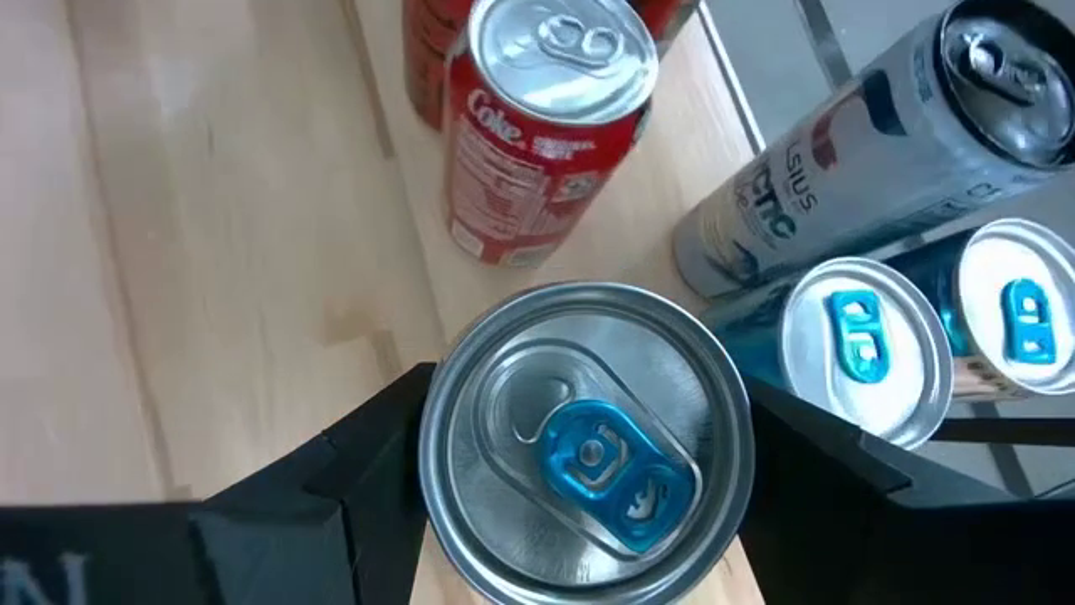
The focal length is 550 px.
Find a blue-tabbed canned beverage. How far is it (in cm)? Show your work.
Position in the image: (991, 274)
Edge pixels: (978, 230), (996, 398)
Apparent span = √((996 - 978)² + (398 - 230)²) = 169 px
Actual span ≈ 4.9 cm
Depth = focal length · actual span / apparent span = 550 · 4.9 / 169 = 15.9 cm
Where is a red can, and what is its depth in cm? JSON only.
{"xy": [555, 57], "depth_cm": 15.4}
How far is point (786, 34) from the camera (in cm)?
144.2
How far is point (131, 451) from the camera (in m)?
0.256
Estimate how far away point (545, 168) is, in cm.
16.7
